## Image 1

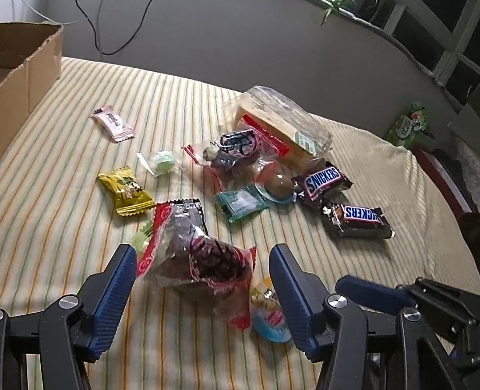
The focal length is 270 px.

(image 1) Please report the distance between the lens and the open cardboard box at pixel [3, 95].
Around 12.2cm.
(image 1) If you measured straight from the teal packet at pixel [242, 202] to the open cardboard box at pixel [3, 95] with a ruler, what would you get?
Around 20.0cm.
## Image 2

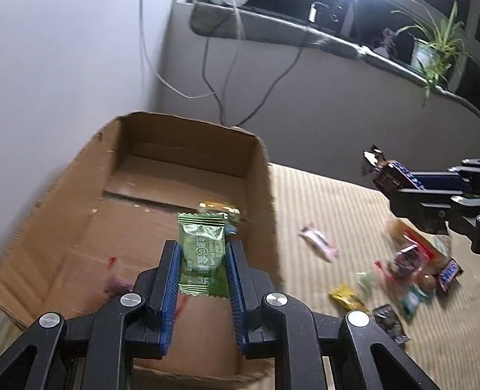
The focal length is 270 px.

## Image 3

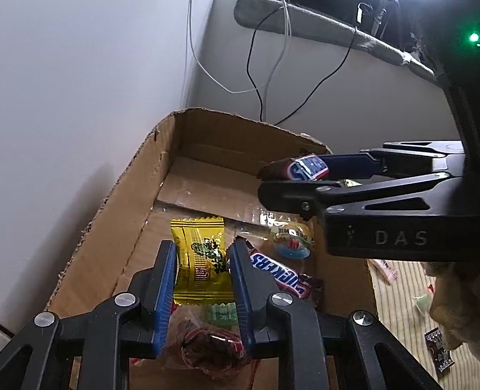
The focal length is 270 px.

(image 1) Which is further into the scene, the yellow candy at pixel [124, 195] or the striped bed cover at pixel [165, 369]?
The yellow candy.
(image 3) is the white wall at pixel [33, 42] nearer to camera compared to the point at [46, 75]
Yes.
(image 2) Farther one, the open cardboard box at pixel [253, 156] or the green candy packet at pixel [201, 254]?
The open cardboard box.
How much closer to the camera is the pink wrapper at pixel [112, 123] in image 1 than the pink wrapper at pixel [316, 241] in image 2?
6.9cm.
